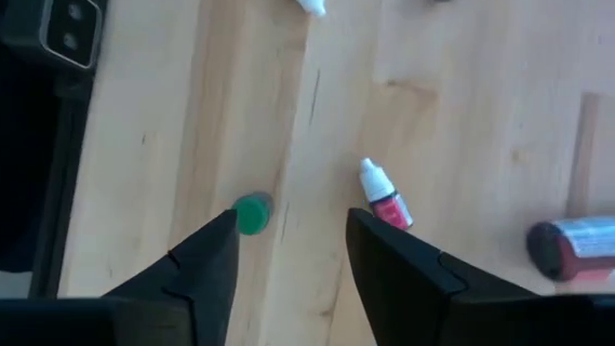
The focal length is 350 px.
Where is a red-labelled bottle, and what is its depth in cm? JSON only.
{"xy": [385, 200], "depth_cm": 20.5}
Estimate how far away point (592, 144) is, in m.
0.215
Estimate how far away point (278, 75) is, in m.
0.227
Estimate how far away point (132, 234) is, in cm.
22.9
